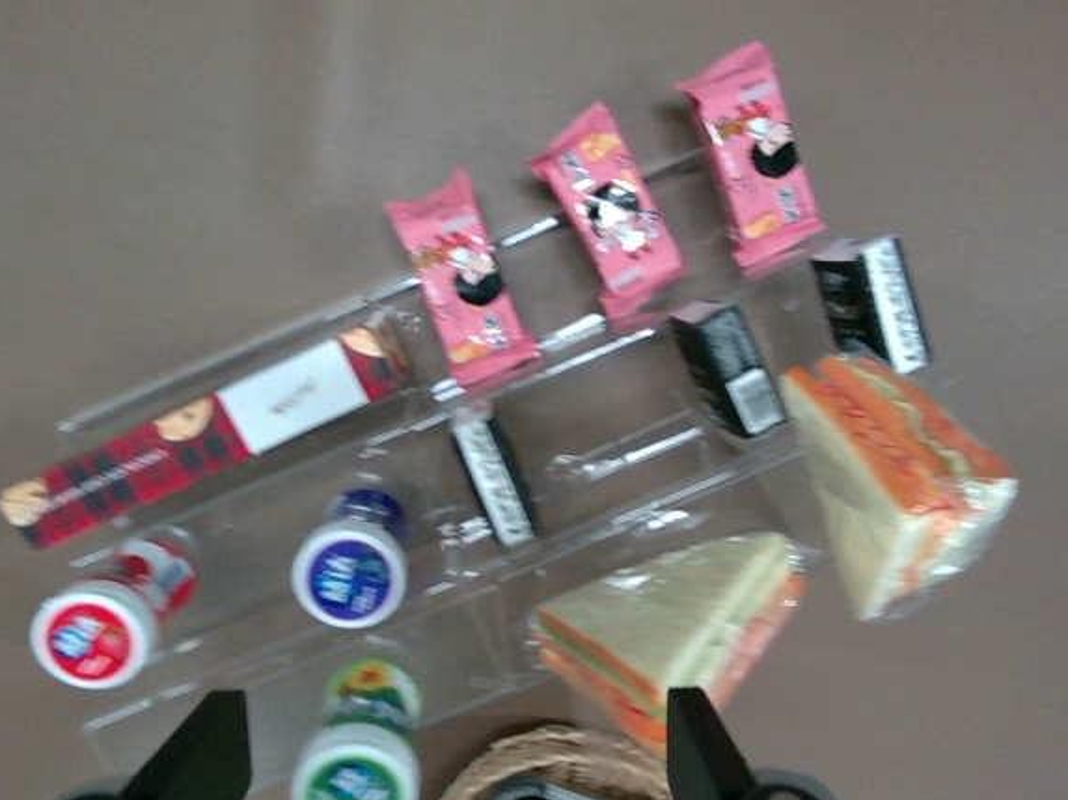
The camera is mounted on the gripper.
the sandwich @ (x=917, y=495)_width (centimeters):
8
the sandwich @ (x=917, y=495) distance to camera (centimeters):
30
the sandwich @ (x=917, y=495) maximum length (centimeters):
12
